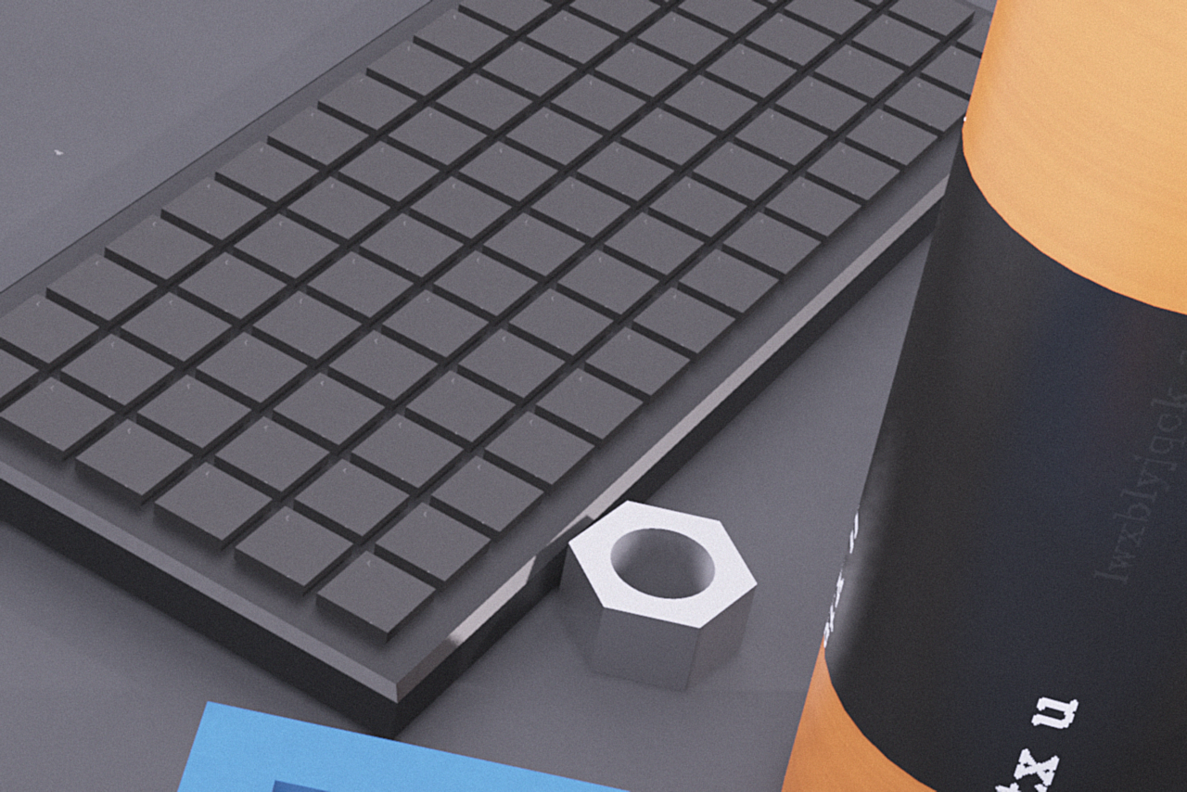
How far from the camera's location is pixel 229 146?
74.9 centimetres

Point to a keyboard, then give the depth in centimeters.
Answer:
(464,313), 71.1 centimeters

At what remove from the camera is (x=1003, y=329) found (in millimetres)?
537

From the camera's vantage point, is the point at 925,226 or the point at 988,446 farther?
the point at 925,226

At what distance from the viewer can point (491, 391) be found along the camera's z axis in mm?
696

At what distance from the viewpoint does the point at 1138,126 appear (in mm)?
504

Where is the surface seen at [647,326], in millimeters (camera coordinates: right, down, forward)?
(11, -14, 717)

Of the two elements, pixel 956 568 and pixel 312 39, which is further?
pixel 312 39

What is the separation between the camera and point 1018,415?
541mm

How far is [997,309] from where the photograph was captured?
0.537 metres

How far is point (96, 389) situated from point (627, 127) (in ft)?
0.532

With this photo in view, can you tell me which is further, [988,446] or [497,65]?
[497,65]

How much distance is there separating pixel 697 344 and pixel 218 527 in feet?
0.396

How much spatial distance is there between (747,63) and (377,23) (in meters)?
0.091

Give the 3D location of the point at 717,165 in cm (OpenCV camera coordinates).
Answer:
(2.8, -5.2, 76.9)

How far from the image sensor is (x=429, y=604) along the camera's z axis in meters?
0.643

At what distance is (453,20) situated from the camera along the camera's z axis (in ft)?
2.618

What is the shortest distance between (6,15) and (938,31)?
0.223m
